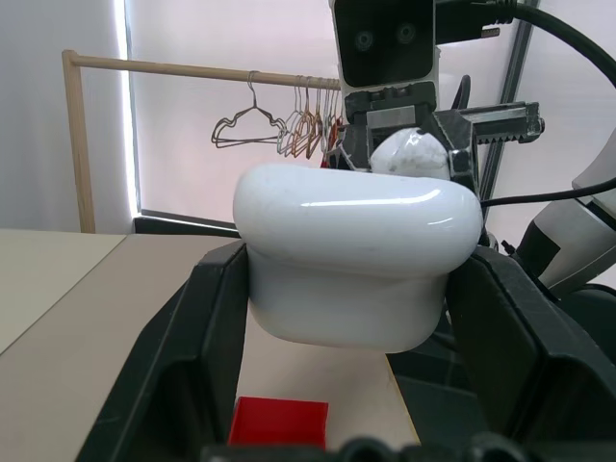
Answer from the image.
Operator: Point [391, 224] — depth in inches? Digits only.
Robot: 3.0
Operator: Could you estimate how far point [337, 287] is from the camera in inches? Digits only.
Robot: 3.6
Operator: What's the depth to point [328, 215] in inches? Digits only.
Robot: 3.1
